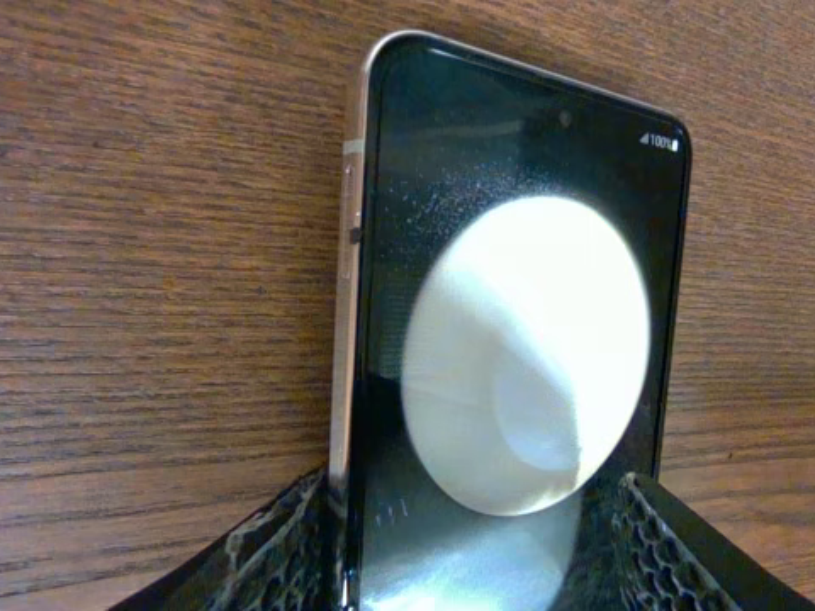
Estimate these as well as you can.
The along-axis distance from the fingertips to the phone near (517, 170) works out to 2.0 cm.
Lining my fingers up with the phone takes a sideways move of 0.5 cm right.
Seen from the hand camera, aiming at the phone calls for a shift up.
